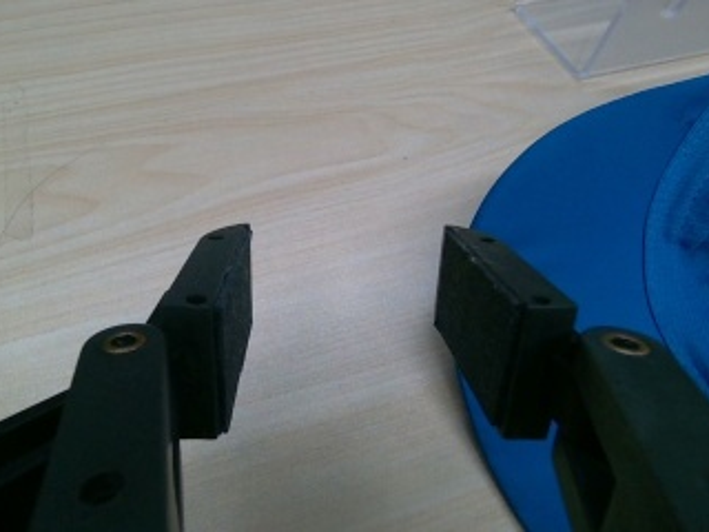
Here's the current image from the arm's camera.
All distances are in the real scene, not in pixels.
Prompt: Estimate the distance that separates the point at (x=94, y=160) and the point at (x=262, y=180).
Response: I'd say 2.6 in.

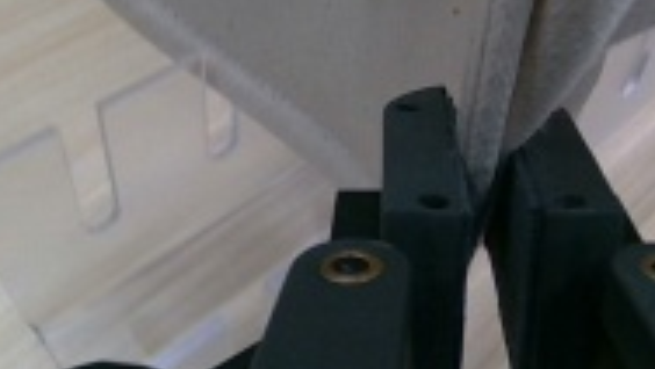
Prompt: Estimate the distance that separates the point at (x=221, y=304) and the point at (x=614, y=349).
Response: I'd say 6.3 in.

